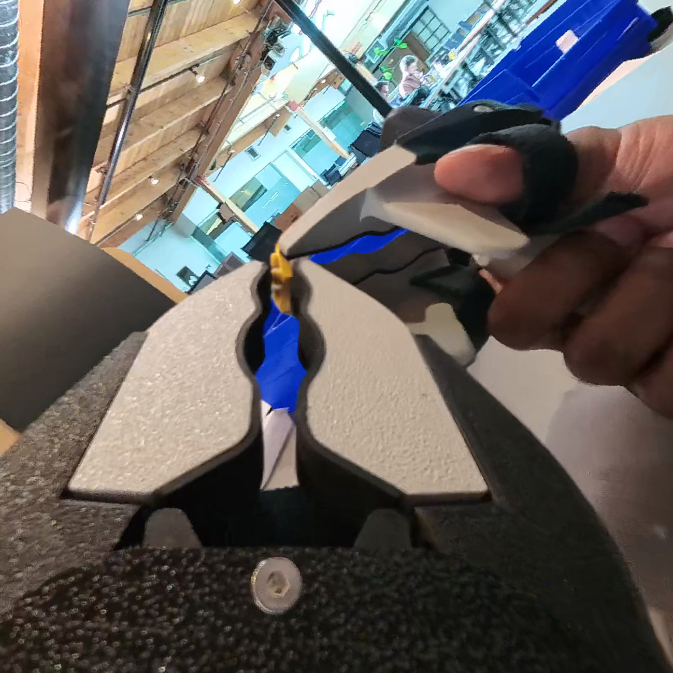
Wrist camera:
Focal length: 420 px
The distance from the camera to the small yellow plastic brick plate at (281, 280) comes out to 12.8 cm.
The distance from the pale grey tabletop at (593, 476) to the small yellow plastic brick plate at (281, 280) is 16.5 cm.
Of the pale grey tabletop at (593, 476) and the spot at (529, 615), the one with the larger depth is the pale grey tabletop at (593, 476).
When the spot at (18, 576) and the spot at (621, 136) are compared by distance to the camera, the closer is the spot at (18, 576).
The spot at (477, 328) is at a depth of 17.6 cm.
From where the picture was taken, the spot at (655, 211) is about 14.9 cm away.
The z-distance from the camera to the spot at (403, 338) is 9.7 cm.
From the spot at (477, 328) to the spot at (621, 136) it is 8.1 cm.
